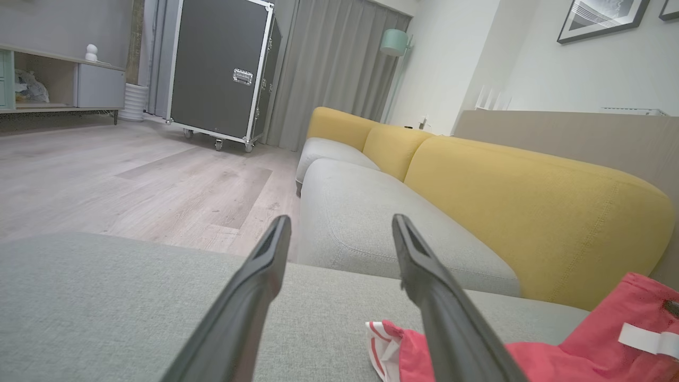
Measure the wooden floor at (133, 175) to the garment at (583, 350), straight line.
6.0 ft.

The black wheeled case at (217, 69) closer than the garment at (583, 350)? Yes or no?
No.

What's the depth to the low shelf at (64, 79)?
5.6 ft.

